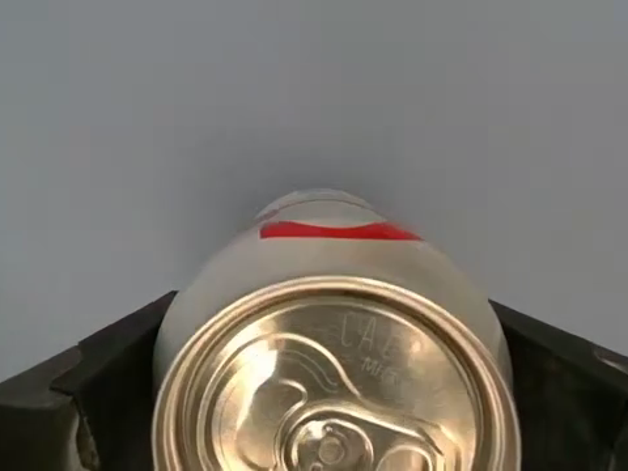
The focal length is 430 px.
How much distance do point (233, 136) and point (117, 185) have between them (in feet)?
0.19

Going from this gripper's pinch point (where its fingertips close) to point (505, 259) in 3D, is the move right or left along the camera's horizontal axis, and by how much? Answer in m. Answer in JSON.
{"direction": "right", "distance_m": 0.080}

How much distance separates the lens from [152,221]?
0.613 ft

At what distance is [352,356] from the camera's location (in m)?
0.07

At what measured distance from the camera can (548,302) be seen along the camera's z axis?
0.19 meters

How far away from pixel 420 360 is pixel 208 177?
13.8cm

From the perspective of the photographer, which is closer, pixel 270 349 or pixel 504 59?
pixel 270 349

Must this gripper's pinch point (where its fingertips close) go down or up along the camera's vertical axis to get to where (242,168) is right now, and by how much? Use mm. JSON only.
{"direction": "up", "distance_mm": 50}

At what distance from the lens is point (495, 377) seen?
7.1 cm

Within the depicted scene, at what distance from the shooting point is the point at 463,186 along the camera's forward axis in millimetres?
184

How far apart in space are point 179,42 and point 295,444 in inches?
6.61

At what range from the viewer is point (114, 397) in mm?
65

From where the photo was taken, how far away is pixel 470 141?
0.18 meters

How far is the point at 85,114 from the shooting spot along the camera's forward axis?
181 mm

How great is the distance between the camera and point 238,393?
7.0cm

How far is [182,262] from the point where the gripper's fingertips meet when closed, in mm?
101

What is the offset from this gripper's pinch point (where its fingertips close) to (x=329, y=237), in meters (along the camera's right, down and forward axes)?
(0.001, -0.020, -0.031)

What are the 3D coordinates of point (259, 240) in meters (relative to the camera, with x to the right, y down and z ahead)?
(-0.011, 0.001, 0.082)

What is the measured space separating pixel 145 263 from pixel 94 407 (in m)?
0.14

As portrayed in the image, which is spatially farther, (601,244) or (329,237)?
(601,244)

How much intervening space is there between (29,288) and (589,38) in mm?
267

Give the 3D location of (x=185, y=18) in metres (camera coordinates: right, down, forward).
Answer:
(-0.055, -0.092, 0.176)

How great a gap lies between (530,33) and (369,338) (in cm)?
16.5

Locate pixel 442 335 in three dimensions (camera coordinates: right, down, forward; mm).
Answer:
(21, 16, 71)

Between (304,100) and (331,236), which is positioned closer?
(331,236)
